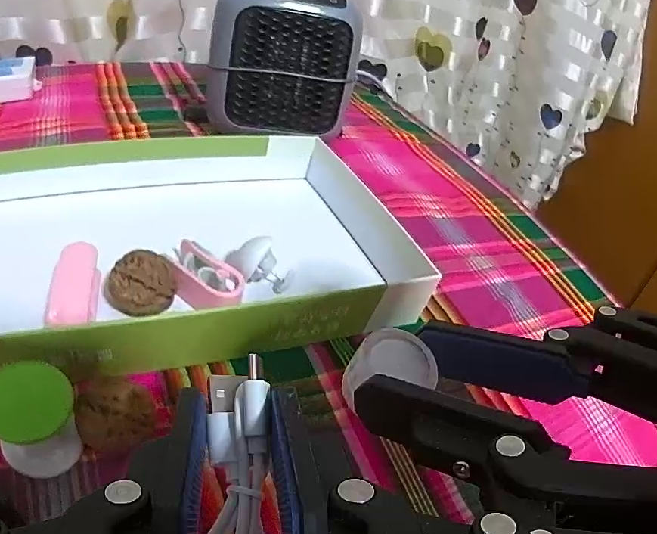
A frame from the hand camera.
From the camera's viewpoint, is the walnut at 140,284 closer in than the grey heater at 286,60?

yes

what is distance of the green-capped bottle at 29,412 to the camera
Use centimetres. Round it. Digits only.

12

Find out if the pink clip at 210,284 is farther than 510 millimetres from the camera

no

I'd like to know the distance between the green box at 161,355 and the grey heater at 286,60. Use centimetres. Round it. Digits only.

25

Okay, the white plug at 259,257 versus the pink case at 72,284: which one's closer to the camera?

pink case

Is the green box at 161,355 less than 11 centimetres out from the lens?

no

